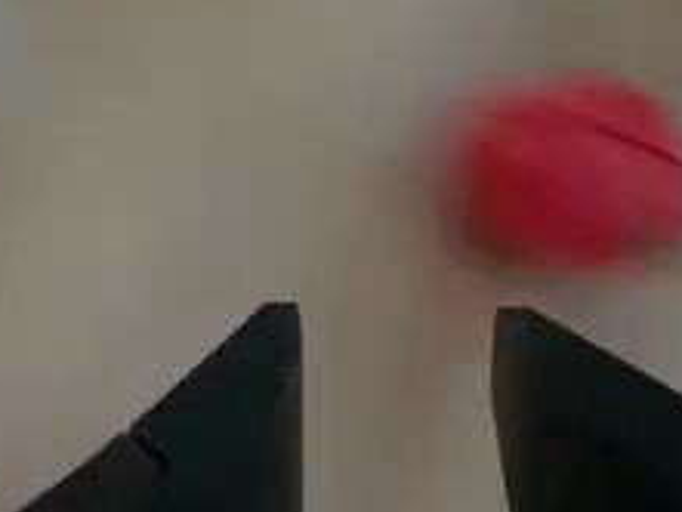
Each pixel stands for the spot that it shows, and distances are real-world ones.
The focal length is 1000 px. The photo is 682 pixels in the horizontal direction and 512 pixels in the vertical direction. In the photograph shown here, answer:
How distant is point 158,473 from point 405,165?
0.623ft

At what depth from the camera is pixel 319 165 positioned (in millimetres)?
238

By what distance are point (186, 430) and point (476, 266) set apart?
184mm

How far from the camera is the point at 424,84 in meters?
0.267

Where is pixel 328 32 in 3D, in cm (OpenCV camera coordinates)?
(-0.3, -5.8, 25.5)

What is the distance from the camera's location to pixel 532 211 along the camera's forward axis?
23.5cm

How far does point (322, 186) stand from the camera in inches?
9.29

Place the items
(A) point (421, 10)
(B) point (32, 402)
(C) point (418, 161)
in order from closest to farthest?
(B) point (32, 402) < (C) point (418, 161) < (A) point (421, 10)

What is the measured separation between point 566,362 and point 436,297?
0.152m

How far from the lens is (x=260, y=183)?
22.7cm

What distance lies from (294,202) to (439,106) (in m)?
0.060

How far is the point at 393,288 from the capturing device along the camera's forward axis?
0.780 ft

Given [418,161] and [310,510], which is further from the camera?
[418,161]

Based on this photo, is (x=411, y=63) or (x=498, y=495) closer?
(x=498, y=495)

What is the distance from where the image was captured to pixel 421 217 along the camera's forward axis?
24.9cm

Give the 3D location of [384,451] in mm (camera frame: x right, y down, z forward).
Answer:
(9, 42, 220)

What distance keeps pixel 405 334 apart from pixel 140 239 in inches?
2.64

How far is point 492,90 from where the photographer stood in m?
0.281

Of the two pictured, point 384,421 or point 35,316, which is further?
point 384,421

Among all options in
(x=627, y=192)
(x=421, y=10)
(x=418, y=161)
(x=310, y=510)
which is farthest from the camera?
(x=421, y=10)

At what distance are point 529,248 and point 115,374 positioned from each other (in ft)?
0.343

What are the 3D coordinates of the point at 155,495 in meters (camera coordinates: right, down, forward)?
(-0.012, 0.016, 0.066)

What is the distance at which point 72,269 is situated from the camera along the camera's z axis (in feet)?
0.639
